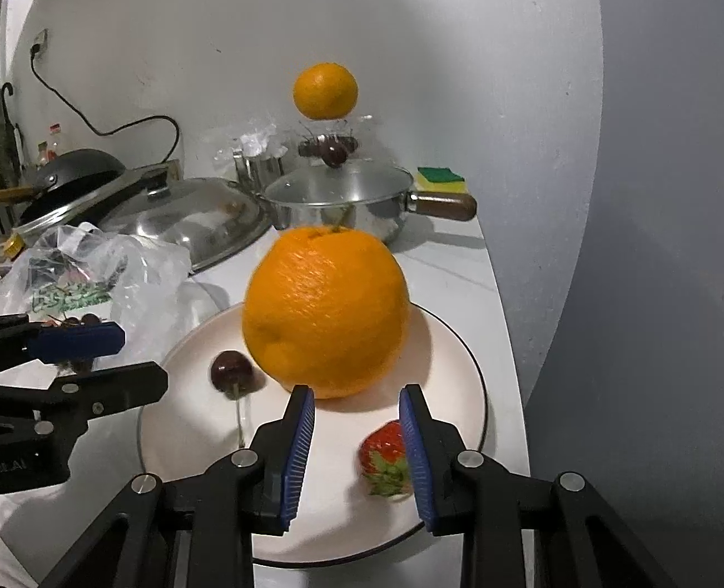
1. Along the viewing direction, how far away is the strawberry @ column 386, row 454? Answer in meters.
0.132 metres.
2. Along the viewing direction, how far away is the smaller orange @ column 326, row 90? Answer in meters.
0.410 metres.
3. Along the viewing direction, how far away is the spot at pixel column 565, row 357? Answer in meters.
0.444 metres.
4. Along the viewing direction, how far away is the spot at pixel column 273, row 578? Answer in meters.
0.111 metres.
